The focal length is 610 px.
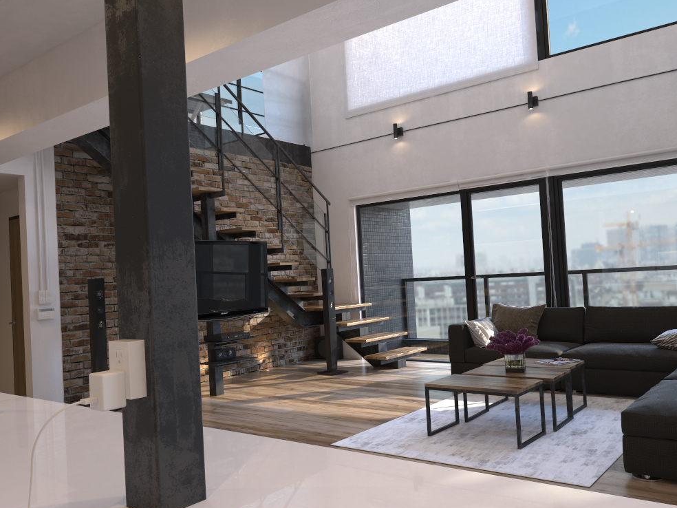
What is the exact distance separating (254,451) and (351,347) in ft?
20.2

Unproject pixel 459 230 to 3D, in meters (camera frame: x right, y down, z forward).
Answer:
(1.44, -0.27, 7.23)

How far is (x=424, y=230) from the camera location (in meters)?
7.53

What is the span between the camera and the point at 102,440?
5.10 ft

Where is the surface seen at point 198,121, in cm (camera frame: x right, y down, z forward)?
(-133, -126, 583)

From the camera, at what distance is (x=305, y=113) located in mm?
8449

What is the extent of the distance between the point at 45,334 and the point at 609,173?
223 inches

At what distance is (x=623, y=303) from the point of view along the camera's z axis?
6116mm

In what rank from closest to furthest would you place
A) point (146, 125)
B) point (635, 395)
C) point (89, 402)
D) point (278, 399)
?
1. point (89, 402)
2. point (146, 125)
3. point (635, 395)
4. point (278, 399)

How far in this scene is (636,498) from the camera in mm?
2798

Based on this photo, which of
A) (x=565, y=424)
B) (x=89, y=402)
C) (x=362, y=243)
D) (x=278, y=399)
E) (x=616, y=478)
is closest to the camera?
(x=89, y=402)

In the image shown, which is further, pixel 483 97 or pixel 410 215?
pixel 410 215

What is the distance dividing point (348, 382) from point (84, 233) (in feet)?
9.85

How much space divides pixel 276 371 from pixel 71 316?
8.41 feet

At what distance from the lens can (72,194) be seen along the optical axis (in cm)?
581

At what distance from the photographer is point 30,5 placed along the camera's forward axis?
3.36 meters

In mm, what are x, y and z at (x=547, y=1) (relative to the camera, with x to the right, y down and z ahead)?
(2251, -2716, 6574)

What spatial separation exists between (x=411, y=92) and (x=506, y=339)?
164 inches

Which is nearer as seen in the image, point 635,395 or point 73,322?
point 635,395

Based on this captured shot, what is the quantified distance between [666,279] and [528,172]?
1.74m

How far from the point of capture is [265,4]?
9.06 feet

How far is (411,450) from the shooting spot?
374 cm

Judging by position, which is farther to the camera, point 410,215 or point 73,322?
point 410,215
